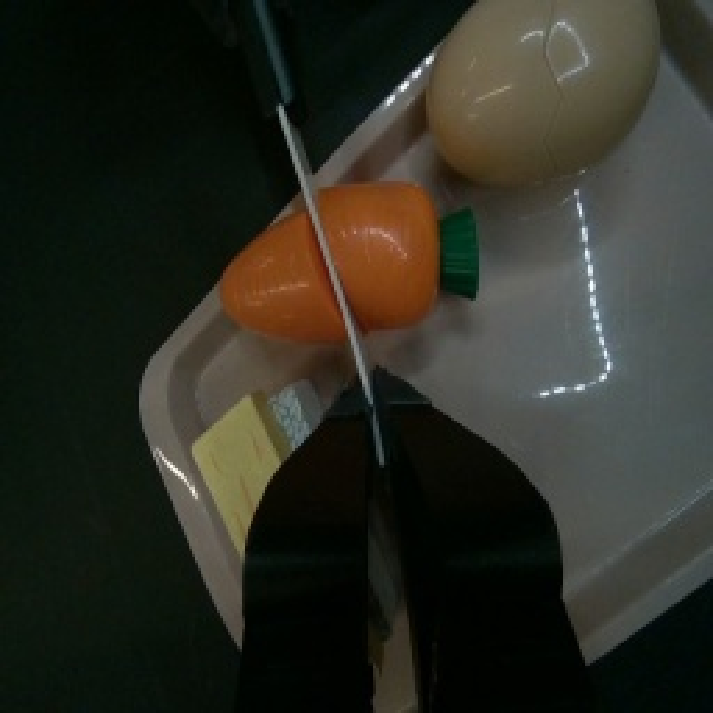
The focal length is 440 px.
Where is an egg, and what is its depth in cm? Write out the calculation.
Pixel: (522, 93)
Opposite edges: (427, 93), (647, 93)
Span in pixels = 647 - 427 = 220 px
True span: about 6.2 cm
Depth = focal length * true span / span in pixels = 440 * 6.2 / 220 = 12.4 cm
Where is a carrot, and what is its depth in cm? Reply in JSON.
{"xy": [385, 243], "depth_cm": 13.0}
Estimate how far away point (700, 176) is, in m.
0.147
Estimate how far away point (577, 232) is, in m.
0.155
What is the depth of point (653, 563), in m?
0.145
